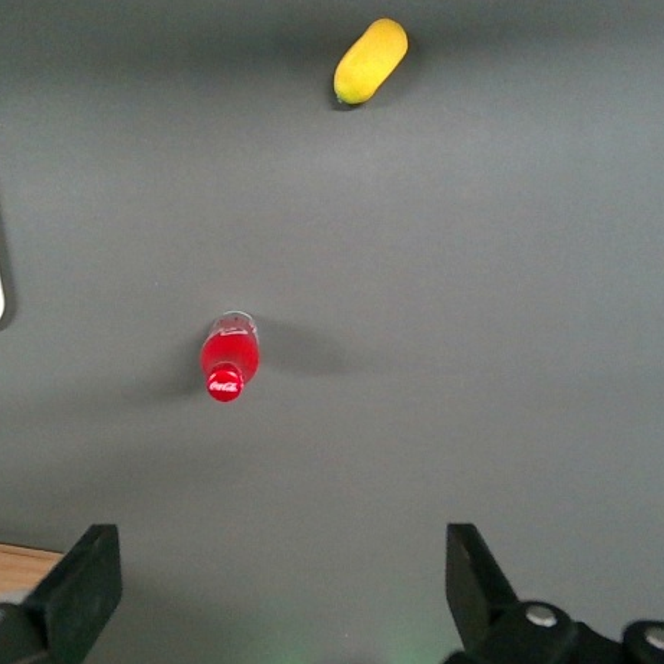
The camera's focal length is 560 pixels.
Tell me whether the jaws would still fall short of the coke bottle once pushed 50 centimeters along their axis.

No.

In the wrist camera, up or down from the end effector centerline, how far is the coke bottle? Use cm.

Roughly 0.4 centimeters up.

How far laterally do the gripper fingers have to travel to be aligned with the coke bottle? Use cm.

Roughly 5.9 centimeters to the left.

